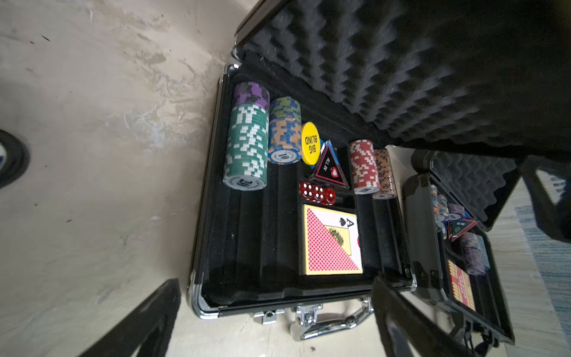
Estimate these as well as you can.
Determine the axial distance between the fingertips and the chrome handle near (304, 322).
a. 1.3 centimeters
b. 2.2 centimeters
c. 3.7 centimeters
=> c
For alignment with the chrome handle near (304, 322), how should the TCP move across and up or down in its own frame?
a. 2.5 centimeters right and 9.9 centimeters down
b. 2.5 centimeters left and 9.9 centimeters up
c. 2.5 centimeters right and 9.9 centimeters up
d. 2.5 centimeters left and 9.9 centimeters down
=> a
